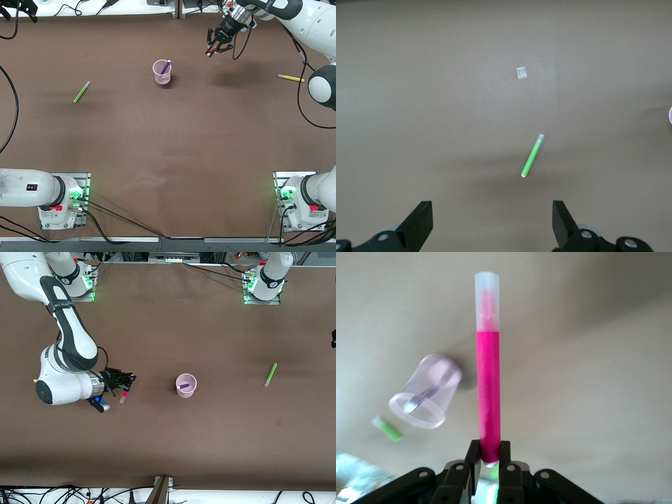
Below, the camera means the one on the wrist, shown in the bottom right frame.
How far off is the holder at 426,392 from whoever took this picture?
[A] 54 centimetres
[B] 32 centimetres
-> [B]
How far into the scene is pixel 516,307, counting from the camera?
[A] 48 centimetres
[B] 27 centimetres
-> [B]
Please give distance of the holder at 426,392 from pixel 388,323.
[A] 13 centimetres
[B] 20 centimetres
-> [A]
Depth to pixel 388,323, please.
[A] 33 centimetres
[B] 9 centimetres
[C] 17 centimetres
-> [A]
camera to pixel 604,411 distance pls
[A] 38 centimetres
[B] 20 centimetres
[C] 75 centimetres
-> [A]
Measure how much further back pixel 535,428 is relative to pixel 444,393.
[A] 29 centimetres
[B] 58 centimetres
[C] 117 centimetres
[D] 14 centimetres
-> [D]
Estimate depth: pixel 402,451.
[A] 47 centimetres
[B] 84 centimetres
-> [B]
